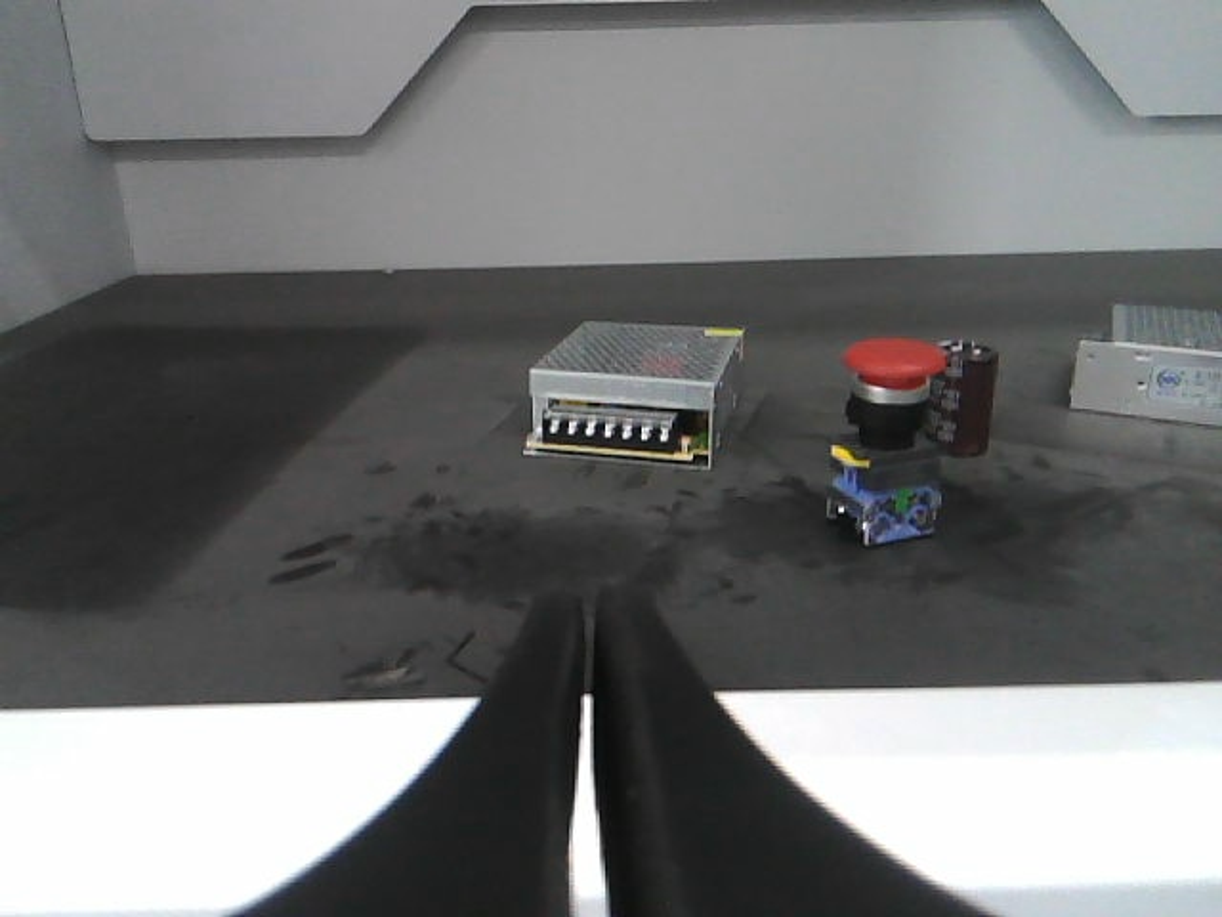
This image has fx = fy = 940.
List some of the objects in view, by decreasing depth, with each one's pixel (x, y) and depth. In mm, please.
silver metal power supply: [1165, 363]; 498 mm
silver metal power supply: [608, 390]; 474 mm
black cylindrical capacitor: [961, 398]; 461 mm
red emergency stop button: [888, 363]; 364 mm

